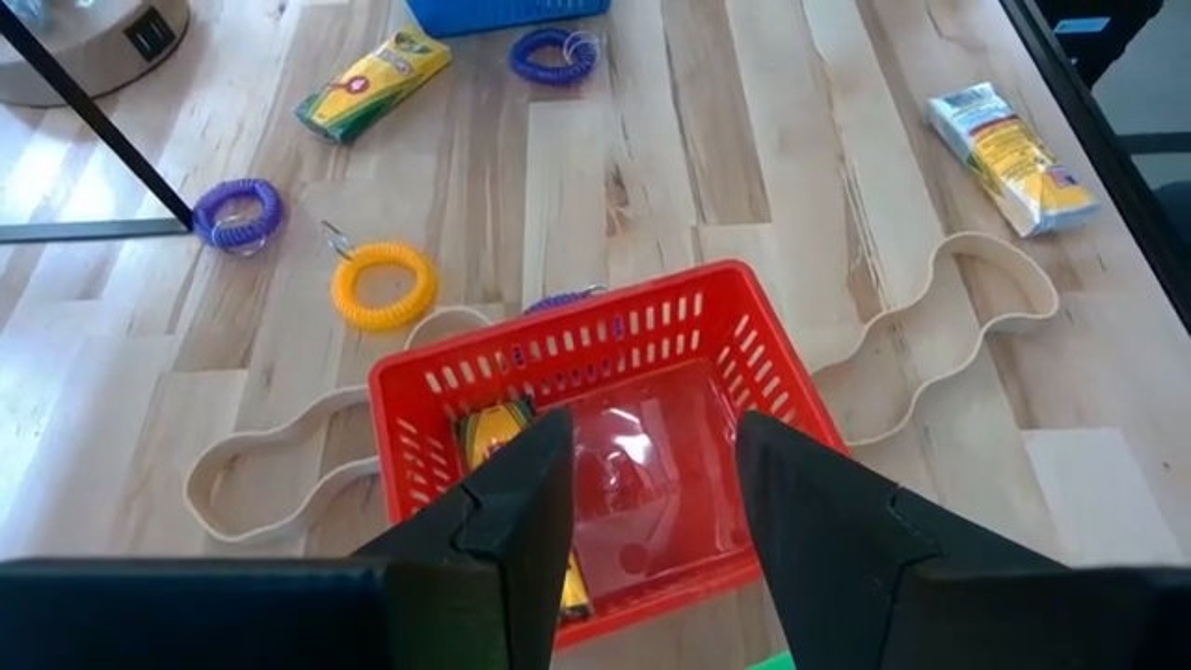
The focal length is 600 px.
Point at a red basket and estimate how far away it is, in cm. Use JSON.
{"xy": [663, 356], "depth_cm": 27.3}
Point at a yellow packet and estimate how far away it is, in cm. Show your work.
Position in the image: (1044, 201)
Opposite edges: (946, 95), (1068, 228)
Size in pixels = √((1068 − 946)² + (228 − 95)²) = 180 px
Physical size ≈ 9.7 cm
Depth = focal length × physical size / size in pixels = 600 × 9.7 / 180 = 32.3 cm
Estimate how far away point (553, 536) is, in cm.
8.4
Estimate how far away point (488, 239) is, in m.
0.323
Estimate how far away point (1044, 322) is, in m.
0.285
